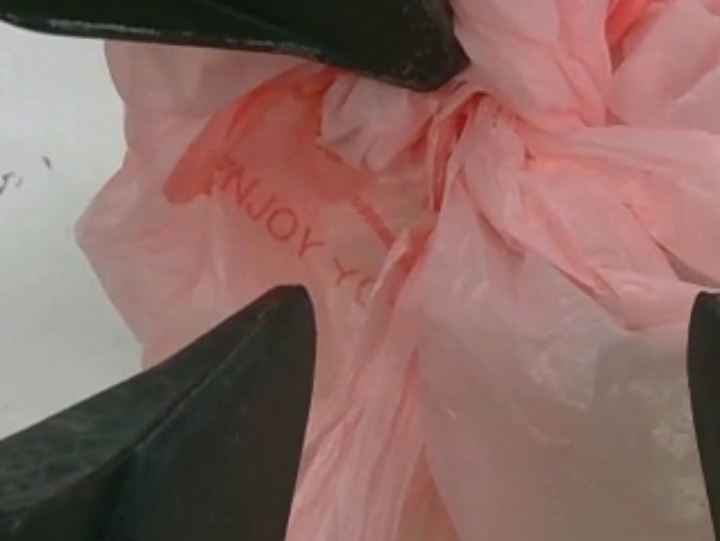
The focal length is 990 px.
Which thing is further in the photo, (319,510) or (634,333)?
(319,510)

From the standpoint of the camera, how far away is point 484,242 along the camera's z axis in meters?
0.166

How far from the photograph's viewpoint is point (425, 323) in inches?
6.63

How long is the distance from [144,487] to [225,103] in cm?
11.5

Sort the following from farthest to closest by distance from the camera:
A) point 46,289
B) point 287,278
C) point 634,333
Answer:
point 46,289
point 287,278
point 634,333

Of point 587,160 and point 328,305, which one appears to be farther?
point 328,305

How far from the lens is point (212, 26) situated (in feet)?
0.516

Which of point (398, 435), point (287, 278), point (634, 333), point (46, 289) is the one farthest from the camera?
point (46, 289)

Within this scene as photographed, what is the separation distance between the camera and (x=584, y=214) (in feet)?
0.527

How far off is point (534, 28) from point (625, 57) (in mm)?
34

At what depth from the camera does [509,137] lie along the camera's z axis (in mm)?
167

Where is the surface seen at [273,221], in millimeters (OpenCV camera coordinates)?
(-16, -10, 198)

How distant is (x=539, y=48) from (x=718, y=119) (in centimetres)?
4.1

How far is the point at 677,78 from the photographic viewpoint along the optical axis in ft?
0.593

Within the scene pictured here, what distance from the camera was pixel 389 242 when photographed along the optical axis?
18.5cm

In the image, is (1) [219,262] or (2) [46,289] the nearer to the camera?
(1) [219,262]

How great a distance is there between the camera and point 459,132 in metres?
0.176

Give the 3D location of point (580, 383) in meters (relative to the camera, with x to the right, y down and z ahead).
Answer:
(0.035, 0.018, 0.155)

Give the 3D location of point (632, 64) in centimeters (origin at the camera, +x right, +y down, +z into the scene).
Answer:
(5.3, -4.0, 18.4)

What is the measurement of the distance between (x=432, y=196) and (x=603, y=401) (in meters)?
0.049

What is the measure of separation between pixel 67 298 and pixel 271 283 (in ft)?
0.541

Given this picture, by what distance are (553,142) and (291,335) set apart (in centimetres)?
5.9

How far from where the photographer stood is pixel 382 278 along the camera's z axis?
182 mm
